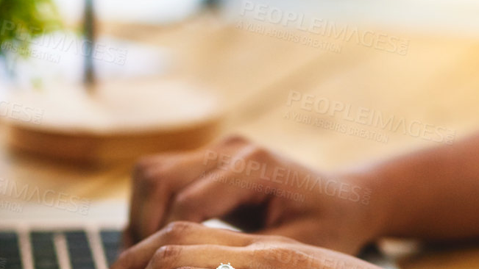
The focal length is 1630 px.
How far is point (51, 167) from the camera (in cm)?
99.6
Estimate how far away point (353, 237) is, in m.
0.854
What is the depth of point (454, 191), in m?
0.898
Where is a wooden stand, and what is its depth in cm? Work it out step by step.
Pixel: (110, 120)
Endpoints: (9, 125), (221, 115)
Apparent size = √((221 − 9)² + (125 − 115)²) = 212 px
Actual size ≈ 13.3 cm
Distance from the camera = focal length × actual size ÷ apparent size = 1630 × 13.3 ÷ 212 = 102.3 cm
